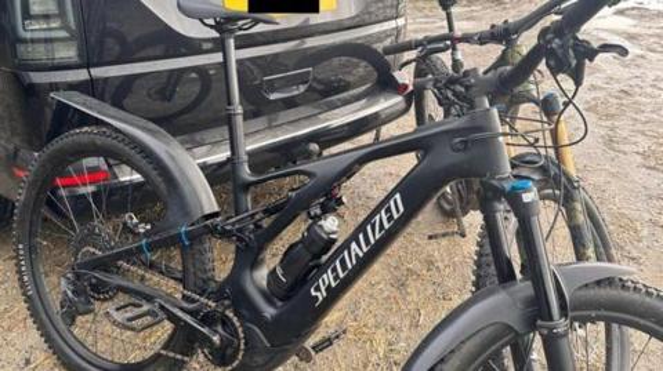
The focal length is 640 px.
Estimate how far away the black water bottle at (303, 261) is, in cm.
200.2
